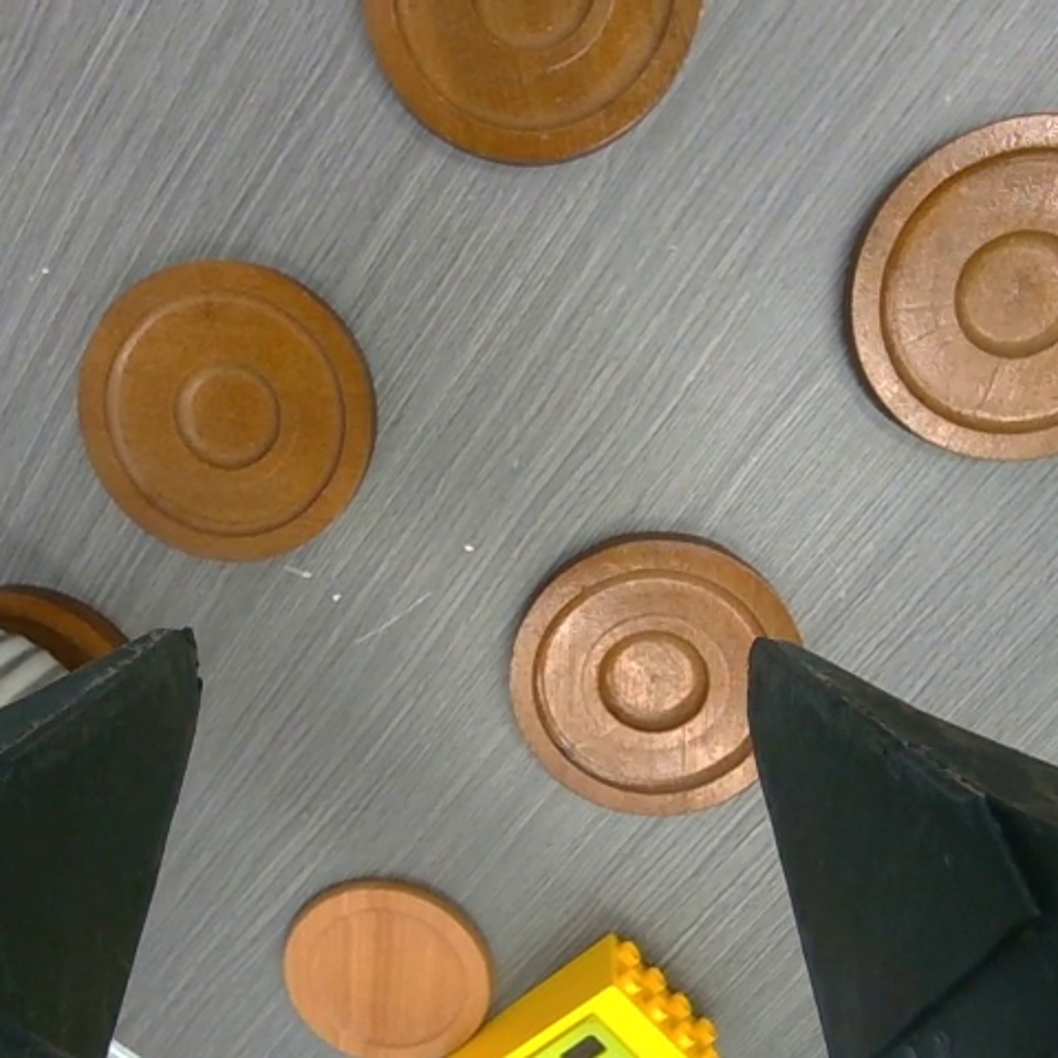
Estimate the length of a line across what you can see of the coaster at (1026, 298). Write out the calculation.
True size ~ 10.8 cm
Edge pixels: (1029, 117), (1029, 457)
Size in pixels = 457 - 117 = 340 px
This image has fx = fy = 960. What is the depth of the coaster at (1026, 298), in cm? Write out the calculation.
Distance from the camera = focal length * true size / size in pixels = 960 * 10.8 / 340 = 30.5 cm
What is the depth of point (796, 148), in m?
0.312
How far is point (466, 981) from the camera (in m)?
0.400
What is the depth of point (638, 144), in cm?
31.7
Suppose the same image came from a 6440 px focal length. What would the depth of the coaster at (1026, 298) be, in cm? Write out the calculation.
Distance from the camera = focal length * true size / size in pixels = 6440 * 10.8 / 340 = 204.6 cm
